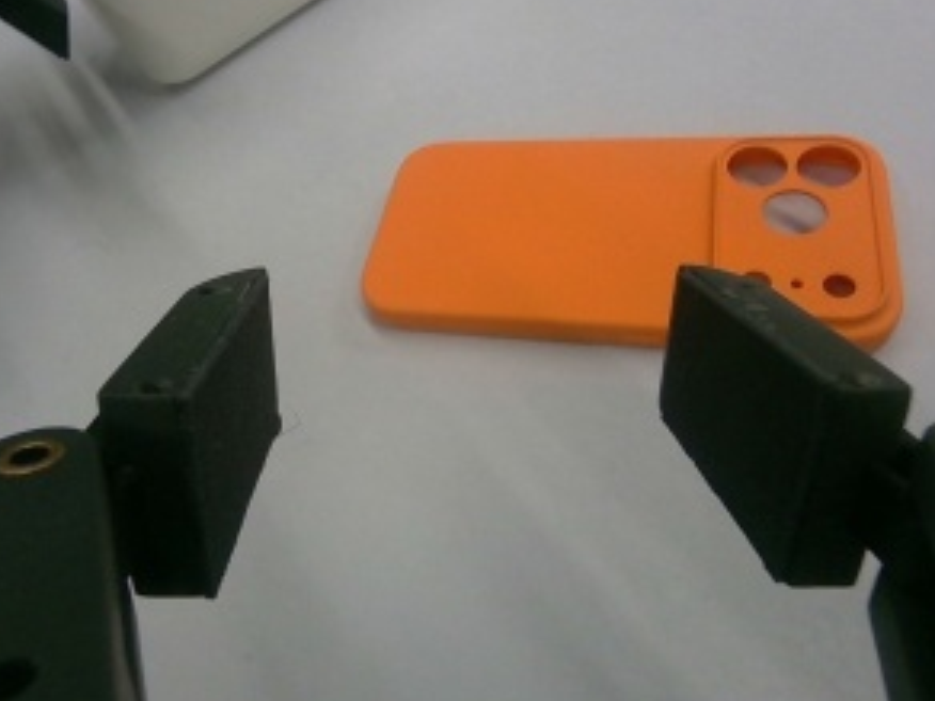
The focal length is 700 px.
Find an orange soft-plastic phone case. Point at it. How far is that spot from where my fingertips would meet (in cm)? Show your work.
Where the fingertips would meet: at (476, 373), depth ~ 11.2 cm
Orange soft-plastic phone case: at (539, 235), depth ~ 21.8 cm
Forward = object depth - fingertip depth = 21.8 - 11.2 = 10.6 cm
Right of the fingertips ~ 2.8 cm
Down from the fingertips ~ -3.7 cm
Total distance = sqrt(forward**2 + right**2 + down**2) = sqrt(10.6**2 + 2.8**2 + (-3.7)**2) = 11.6 cm
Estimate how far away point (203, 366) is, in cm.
7.9
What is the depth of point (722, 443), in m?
0.094
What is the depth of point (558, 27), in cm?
29.2
